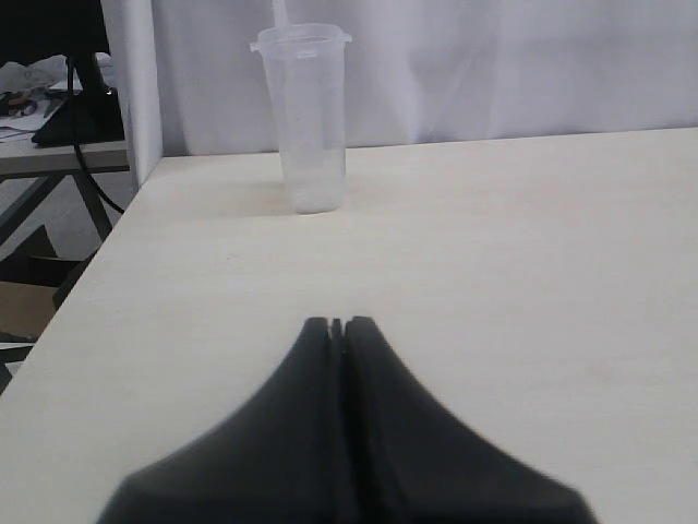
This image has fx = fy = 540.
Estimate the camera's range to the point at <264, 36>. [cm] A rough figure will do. 50
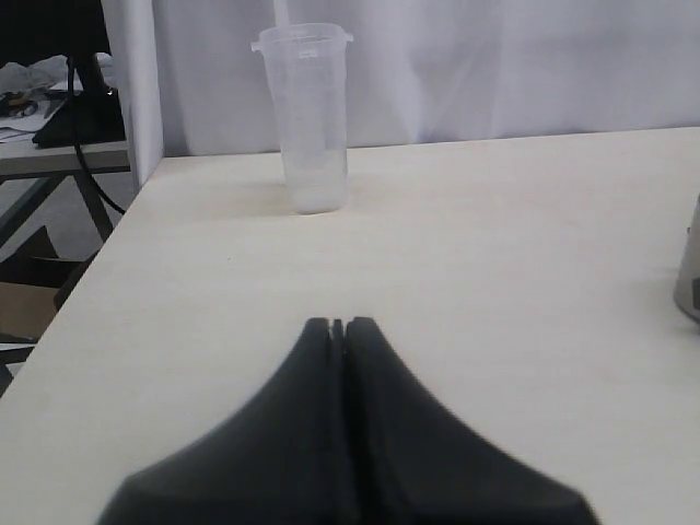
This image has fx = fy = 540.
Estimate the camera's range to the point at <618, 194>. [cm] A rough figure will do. 54
